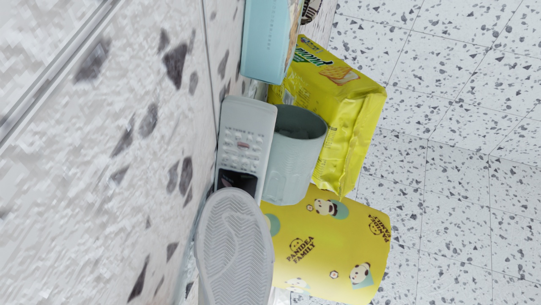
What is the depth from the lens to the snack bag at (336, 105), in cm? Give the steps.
Edge pixels: (374, 80), (314, 183)
True size parallel to the image plane: about 17.3 cm
Size in the image = sqrt((374 - 314)^2 + (183 - 80)^2) = 119 px
Focal length: about 390 px
Depth = focal length * true size / size in the image = 390 * 17.3 / 119 = 56.7 cm
